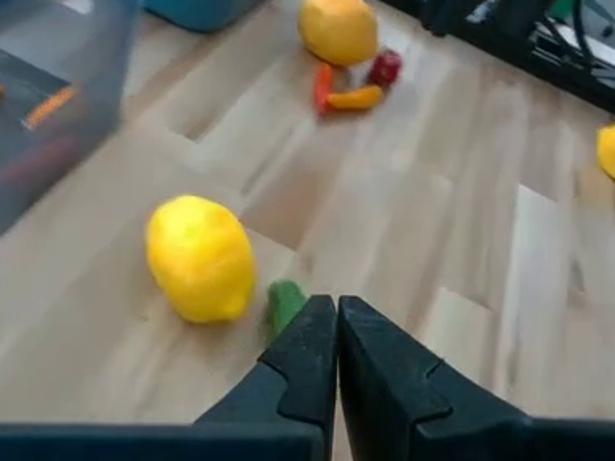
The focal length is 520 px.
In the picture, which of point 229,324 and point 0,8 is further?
point 0,8

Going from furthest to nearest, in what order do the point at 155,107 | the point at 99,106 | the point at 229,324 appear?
the point at 155,107 → the point at 99,106 → the point at 229,324

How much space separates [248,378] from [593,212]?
43.3 centimetres

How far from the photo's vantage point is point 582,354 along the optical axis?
324 mm

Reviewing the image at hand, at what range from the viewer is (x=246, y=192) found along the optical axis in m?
0.32

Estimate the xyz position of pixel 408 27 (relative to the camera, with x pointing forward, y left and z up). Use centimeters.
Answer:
(54.0, -10.4, 21.1)

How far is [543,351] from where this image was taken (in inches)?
12.44

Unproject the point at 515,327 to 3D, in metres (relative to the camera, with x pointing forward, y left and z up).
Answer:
(0.321, -0.127, -0.060)

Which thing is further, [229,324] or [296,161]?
[296,161]

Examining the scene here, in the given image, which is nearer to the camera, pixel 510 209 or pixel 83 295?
pixel 83 295

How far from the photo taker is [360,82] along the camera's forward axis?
446mm

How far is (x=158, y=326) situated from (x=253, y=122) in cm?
17.5

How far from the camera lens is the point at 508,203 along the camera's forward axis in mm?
399

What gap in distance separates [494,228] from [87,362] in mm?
283

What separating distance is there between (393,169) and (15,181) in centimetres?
24.8

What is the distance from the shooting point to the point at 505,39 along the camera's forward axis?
1.790 feet

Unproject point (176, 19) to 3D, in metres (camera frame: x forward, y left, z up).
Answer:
(0.406, 0.104, 0.167)

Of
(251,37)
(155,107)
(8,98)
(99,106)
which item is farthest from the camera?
(251,37)

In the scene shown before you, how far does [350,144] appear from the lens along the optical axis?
1.270 feet

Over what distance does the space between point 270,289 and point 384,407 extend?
0.20 metres

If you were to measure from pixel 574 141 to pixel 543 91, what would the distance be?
7.7cm

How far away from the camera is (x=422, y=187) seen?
0.38 metres

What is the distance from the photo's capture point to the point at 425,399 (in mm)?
63
